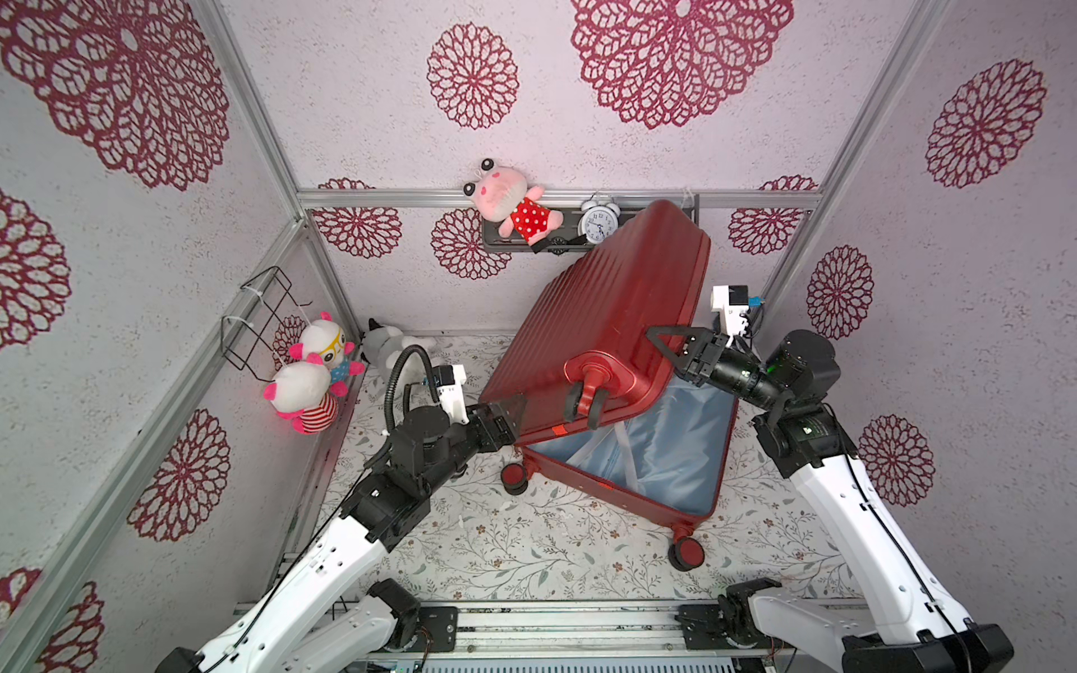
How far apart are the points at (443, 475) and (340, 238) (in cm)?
76.1
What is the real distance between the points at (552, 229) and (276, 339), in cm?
64.4
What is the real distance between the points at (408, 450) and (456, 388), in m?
0.154
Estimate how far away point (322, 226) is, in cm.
101.2
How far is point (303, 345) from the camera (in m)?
0.946
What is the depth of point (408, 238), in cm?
104.4
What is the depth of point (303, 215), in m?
0.953
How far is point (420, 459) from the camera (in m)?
0.510
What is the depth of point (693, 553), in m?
0.799
